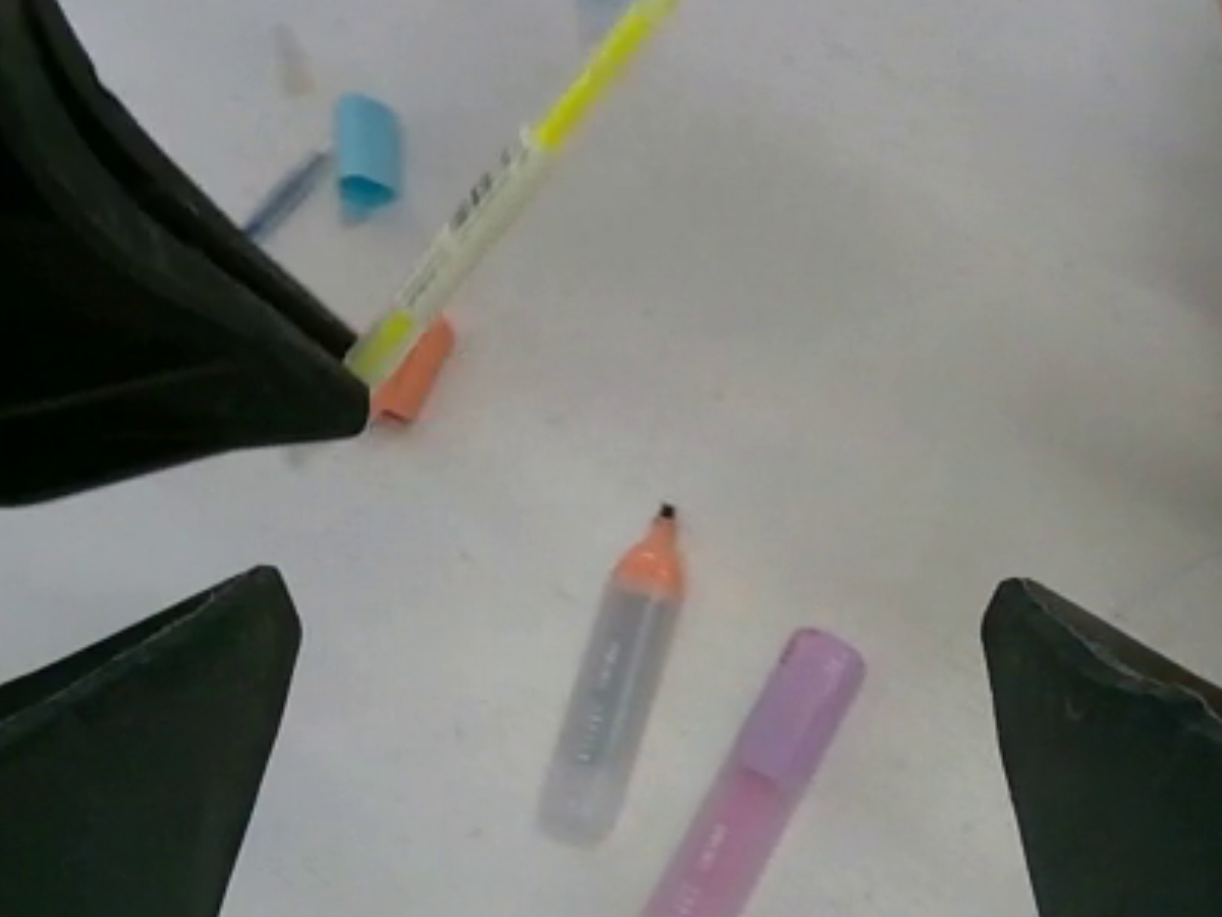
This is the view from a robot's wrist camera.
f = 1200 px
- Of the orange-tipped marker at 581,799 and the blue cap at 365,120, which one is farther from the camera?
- The blue cap sits farther back.
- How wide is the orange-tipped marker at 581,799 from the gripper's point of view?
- Something like 2.3cm.
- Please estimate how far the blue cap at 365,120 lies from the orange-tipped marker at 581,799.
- 26.5cm or so.
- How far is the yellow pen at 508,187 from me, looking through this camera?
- Close to 23.7cm.
